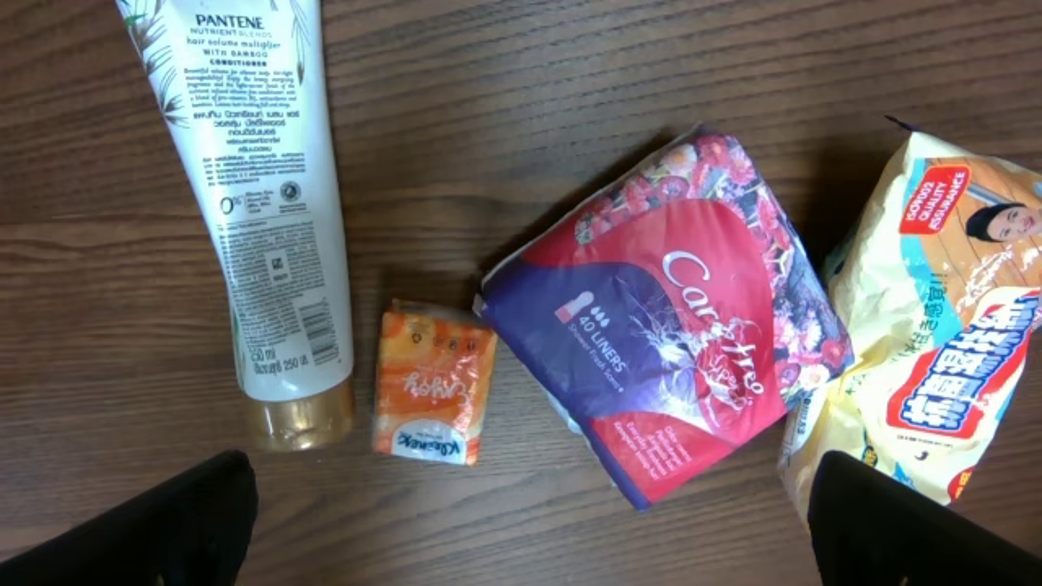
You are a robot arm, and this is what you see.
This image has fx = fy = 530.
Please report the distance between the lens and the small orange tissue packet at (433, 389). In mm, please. The depth is 245 mm.
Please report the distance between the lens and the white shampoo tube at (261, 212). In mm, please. The depth is 205 mm.
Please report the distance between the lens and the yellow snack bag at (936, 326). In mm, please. The depth is 217 mm.
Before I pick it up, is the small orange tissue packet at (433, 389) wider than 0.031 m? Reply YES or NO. YES
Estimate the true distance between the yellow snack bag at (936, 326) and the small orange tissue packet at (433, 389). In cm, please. 21.7 cm or so.
